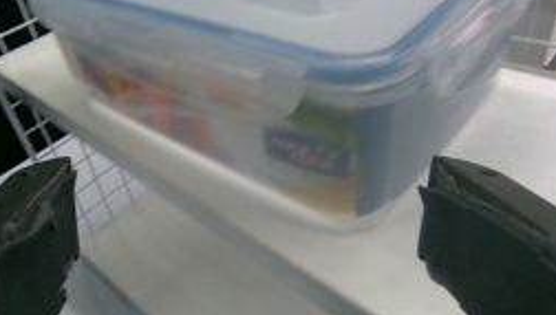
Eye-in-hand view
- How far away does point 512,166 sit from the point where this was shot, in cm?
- about 19.0 centimeters
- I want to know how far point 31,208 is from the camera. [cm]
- about 7.0 centimeters
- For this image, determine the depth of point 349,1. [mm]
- about 153 millimeters
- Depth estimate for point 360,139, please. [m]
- about 0.140 meters
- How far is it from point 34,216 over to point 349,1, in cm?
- about 11.8 centimeters
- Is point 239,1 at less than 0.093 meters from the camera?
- no
